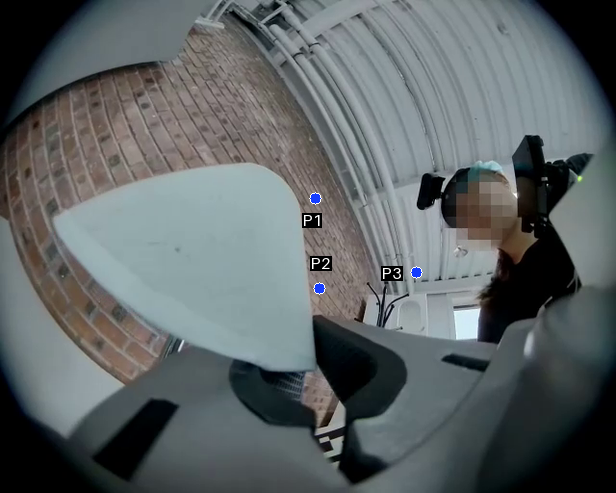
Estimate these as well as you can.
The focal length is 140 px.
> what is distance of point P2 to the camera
85.8 cm.
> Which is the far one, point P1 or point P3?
Point P3.
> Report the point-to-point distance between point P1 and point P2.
59.2 cm.
